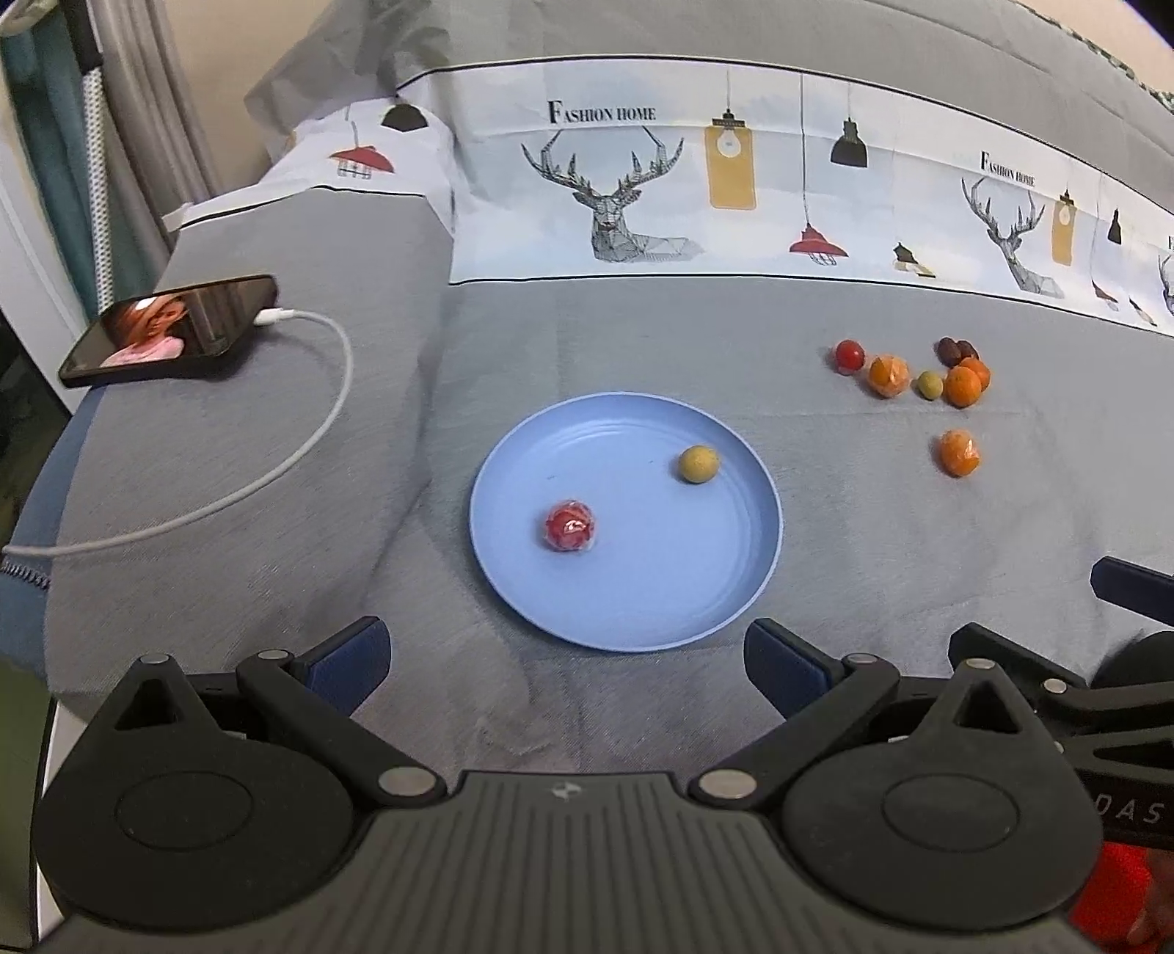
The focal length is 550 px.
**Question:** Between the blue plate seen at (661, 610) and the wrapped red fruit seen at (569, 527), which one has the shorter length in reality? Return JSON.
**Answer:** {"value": "wrapped red fruit"}

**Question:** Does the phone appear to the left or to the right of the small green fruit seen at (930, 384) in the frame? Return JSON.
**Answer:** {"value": "left"}

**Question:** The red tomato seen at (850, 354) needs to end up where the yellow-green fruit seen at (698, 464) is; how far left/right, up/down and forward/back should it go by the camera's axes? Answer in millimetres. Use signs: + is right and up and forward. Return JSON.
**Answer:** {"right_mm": -168, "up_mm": -106, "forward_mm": -75}

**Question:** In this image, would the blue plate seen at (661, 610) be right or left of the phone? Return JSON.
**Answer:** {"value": "right"}

